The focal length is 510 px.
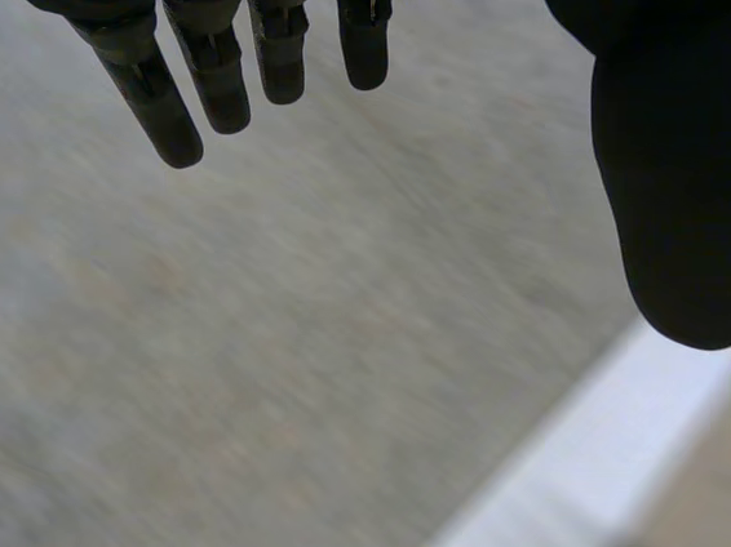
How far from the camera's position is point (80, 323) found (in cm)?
50.9

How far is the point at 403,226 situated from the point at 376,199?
4.1 cm

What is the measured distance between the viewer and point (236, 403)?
52.1 centimetres

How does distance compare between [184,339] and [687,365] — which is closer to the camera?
[687,365]

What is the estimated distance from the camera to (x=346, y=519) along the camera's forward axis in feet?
1.731

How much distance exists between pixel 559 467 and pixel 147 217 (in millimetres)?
474

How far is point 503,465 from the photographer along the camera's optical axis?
54.7cm

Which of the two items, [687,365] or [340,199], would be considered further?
[340,199]

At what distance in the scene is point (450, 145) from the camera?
556 millimetres

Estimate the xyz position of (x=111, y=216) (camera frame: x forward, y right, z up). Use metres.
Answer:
(0.516, -0.255, 0.058)

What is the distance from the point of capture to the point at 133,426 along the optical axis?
0.510m

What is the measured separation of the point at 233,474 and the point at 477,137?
0.443m

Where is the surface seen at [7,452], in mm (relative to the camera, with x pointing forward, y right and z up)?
(497, -348, -174)

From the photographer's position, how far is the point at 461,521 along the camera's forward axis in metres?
0.532

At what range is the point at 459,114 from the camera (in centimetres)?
55.8

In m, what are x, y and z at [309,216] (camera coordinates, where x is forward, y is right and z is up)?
(0.537, -0.059, 0.060)

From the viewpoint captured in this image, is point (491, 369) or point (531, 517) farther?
point (491, 369)

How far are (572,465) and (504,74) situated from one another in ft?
1.370

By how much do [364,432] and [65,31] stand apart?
511mm

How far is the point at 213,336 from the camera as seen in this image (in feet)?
1.710

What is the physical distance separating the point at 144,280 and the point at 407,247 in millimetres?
272
